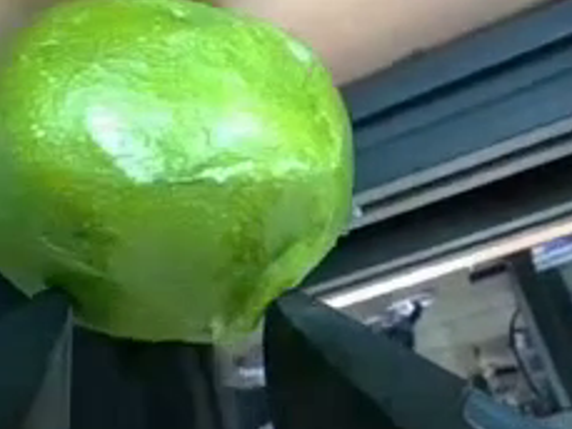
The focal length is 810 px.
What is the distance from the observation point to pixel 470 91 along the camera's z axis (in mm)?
152

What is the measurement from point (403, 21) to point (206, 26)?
1.92 inches

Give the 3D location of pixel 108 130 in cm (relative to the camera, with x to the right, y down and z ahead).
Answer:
(-2.1, -1.0, 9.4)

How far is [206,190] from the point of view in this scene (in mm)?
97

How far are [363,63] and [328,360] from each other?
75 millimetres

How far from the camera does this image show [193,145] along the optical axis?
9.6cm

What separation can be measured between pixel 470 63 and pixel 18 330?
3.75 inches

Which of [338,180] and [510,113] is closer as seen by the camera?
[338,180]

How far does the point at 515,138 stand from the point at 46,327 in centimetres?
9.3

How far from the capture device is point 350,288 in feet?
0.677

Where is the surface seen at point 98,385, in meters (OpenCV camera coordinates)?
(-0.033, 0.030, 0.142)

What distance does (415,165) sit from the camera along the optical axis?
0.154 m

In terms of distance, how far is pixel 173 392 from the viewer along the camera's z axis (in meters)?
0.143

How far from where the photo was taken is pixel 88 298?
0.345 feet

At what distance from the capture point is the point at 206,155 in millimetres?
96

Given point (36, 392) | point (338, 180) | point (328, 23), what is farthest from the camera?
point (328, 23)

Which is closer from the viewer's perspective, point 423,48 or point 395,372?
point 395,372

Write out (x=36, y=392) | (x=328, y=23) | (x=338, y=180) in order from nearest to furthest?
(x=36, y=392), (x=338, y=180), (x=328, y=23)

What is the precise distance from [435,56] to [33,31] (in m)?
0.077

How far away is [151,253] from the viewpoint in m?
0.100

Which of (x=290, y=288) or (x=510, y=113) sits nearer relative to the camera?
(x=290, y=288)

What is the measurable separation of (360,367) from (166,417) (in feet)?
0.219

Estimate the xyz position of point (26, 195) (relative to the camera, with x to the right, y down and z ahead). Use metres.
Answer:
(-0.032, -0.002, 0.097)
